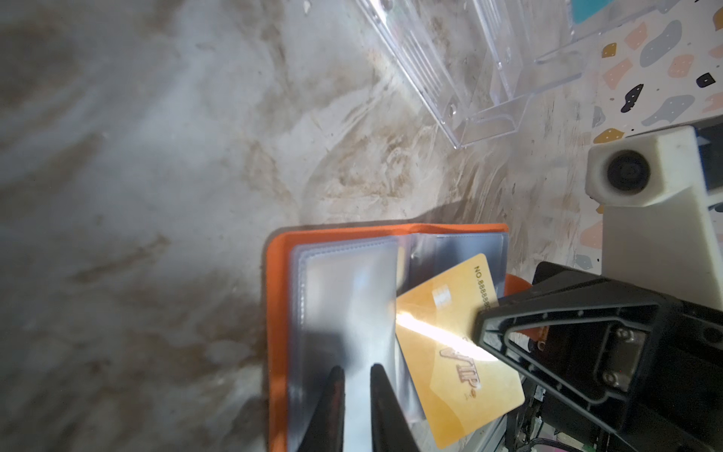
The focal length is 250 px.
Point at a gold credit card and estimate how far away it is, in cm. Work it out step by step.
Pixel: (450, 376)
Edges: (433, 276), (486, 424)
Span in pixels = √((486 − 433)² + (424 − 276)²) = 157 px
Real span ≈ 8.3 cm
Depth = focal length × real span / span in pixels = 250 × 8.3 / 157 = 13.2 cm
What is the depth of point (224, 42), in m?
0.068
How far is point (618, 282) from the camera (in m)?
0.134
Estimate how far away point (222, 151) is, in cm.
7.1
